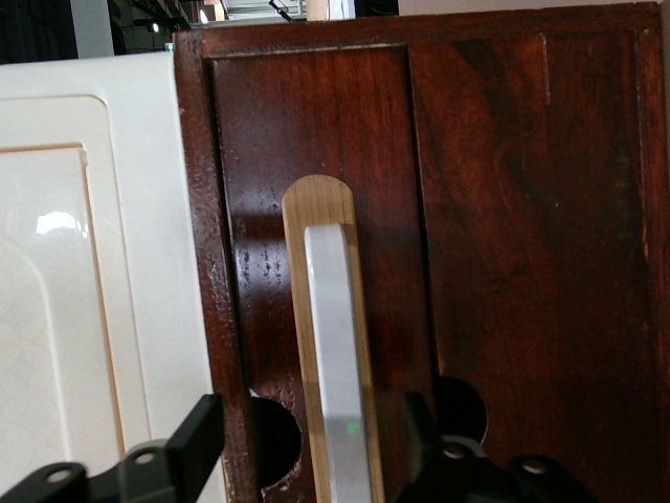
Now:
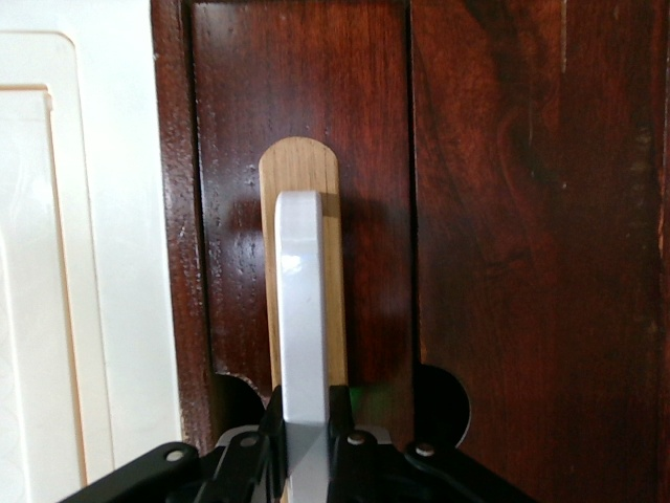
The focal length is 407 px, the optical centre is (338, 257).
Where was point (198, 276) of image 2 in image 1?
[230, 309]
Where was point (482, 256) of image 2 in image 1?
[488, 272]
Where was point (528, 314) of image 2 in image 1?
[533, 323]
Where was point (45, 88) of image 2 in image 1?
[80, 146]
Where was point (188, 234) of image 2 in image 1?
[219, 271]
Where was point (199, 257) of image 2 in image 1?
[229, 291]
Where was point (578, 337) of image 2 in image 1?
[579, 341]
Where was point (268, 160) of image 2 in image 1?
[290, 198]
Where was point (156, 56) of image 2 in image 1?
[181, 110]
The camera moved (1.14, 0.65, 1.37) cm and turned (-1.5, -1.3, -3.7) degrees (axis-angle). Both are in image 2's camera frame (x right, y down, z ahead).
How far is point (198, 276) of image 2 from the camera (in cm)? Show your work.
Match in image 1: (230, 309)
Lens distortion: small
Corrected for the turn = (230, 309) rotated by (1.5, 1.3, 3.7) degrees = (237, 291)
Parallax in x = 237 - 198 = 39 px
Pixels from centre = 237 - 338 = -101 px
Depth = (focal length · move right - pixels from centre · move ahead) / parallax = (407 · 1.14 - (-101) · 1.37) / 39 = (463.98 - (-138.37)) / 39 = 602.35 / 39 = 15.4 cm
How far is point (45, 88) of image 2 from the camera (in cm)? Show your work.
Match in image 1: (80, 146)
Lens distortion: small
Corrected for the turn = (80, 146) rotated by (1.5, 1.3, 3.7) degrees = (99, 120)
Parallax in x = 99 - 45 = 54 px
Pixels from centre = 99 - 338 = -239 px
Depth = (focal length · move right - pixels from centre · move ahead) / parallax = (407 · 1.14 - (-239) · 1.37) / 54 = (463.98 - (-327.43)) / 54 = 791.41 / 54 = 14.7 cm
